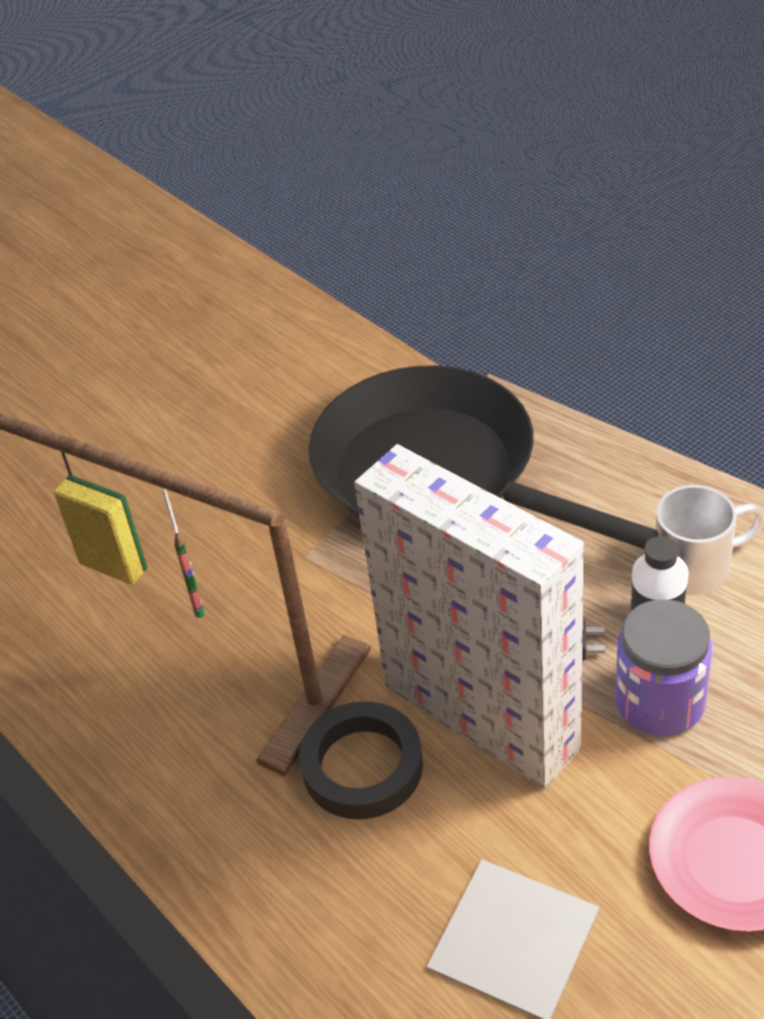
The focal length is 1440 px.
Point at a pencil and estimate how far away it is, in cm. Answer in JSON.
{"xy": [189, 576], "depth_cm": 130.1}
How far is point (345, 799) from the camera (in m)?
1.255
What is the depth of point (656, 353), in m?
2.633
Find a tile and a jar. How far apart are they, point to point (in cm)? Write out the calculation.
Tile: pixel (514, 939), depth: about 117.1 cm
Jar: pixel (663, 667), depth: about 122.4 cm
Difference in the image plane: about 25.3 cm
Depth difference = 122.4 - 117.1 = 5.3 cm
Distance = sqrt(difference in the image plane^2 + depth difference^2) = sqrt(25.3^2 + 5.3^2) = 25.8 cm
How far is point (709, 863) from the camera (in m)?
1.202
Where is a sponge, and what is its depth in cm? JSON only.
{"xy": [100, 528], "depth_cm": 127.7}
